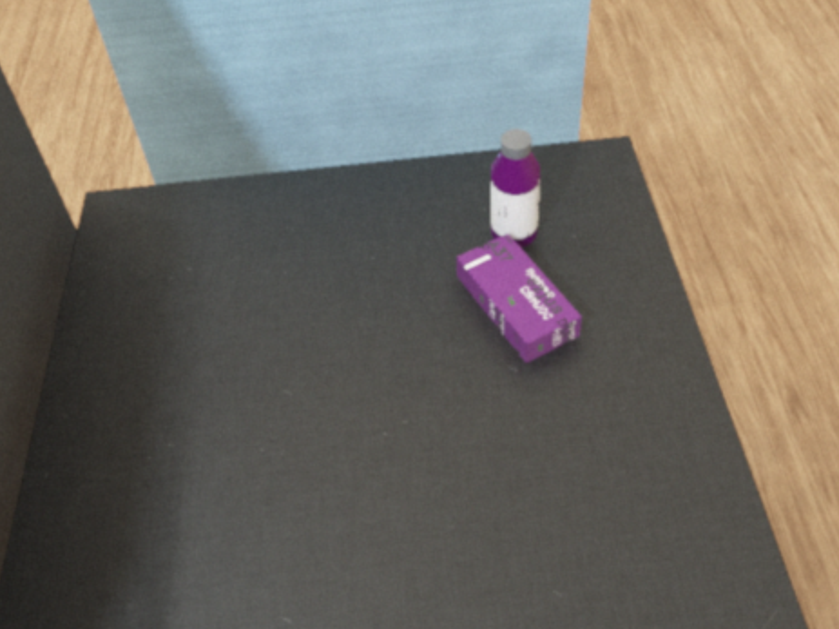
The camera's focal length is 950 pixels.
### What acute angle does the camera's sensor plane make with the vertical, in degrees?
Roughly 52°

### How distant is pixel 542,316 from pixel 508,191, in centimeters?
Roughly 13.2 cm

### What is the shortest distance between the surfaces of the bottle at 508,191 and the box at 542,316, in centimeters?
Roughly 0.8 cm

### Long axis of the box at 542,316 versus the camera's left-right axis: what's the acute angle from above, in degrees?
Roughly 61°

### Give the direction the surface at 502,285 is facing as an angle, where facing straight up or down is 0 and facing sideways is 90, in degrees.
Roughly 0°

